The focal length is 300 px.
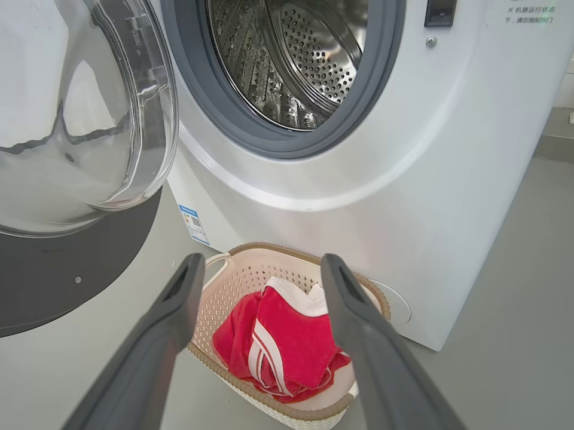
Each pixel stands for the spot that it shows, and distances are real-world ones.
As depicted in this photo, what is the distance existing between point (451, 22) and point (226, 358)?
0.466 meters

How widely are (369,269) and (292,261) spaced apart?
0.136 metres

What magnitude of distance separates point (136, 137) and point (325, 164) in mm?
238

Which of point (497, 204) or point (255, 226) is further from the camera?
point (255, 226)

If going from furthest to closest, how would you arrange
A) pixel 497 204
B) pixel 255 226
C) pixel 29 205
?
1. pixel 255 226
2. pixel 497 204
3. pixel 29 205

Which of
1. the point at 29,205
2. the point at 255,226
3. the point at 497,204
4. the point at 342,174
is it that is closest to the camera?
the point at 29,205

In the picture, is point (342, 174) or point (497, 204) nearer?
point (497, 204)

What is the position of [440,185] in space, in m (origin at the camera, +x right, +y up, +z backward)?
(0.155, 0.030, -0.320)

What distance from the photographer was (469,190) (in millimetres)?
306

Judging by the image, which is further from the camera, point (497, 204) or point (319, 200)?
point (319, 200)

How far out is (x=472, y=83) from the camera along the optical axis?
255mm

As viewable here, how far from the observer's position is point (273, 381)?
39.0cm

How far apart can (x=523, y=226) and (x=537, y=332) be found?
0.276m

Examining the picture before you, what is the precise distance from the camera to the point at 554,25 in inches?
8.30

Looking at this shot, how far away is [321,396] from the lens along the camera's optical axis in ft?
1.274

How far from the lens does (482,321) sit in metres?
0.515

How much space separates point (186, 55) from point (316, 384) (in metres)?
0.483

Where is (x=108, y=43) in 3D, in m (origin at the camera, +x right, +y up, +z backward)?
(-0.168, 0.163, -0.254)

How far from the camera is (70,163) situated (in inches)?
9.40

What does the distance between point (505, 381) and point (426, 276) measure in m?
0.209

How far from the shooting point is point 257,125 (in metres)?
0.472

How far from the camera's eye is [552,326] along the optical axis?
0.495m

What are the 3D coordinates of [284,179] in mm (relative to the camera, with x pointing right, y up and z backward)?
(-5, 55, -464)
